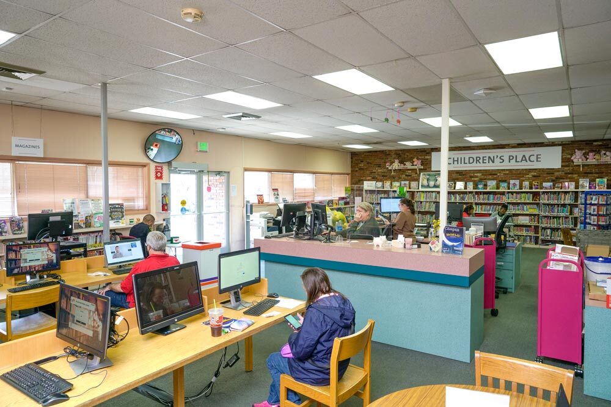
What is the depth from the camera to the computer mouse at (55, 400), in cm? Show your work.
Edges: (40, 404), (67, 395)
Actual span across the line of sight ≈ 13.5 cm
Span in the image = sqrt((67 - 40)^2 + (404 - 395)^2) = 28 px
Focal length ≈ 390 px
Depth = focal length * actual span / span in the image = 390 * 13.5 / 28 = 188.0 cm
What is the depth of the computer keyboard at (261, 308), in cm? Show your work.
Edges: (248, 315), (275, 298)
Actual span across the line of sight ≈ 26.7 cm
Span in the image = sqrt((275 - 248)^2 + (315 - 298)^2) = 32 px
Depth = focal length * actual span / span in the image = 390 * 26.7 / 32 = 325.4 cm
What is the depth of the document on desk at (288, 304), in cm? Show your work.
Edges: (277, 299), (303, 304)
Actual span across the line of sight ≈ 23.9 cm
Span in the image = sqrt((303 - 277)^2 + (304 - 299)^2) = 26 px
Depth = focal length * actual span / span in the image = 390 * 23.9 / 26 = 358.5 cm
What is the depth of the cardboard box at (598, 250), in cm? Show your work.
Edges: (585, 250), (610, 251)
Actual span across the line of sight ≈ 37.7 cm
Span in the image = sqrt((610 - 585)^2 + (251 - 250)^2) = 25 px
Depth = focal length * actual span / span in the image = 390 * 37.7 / 25 = 588.1 cm
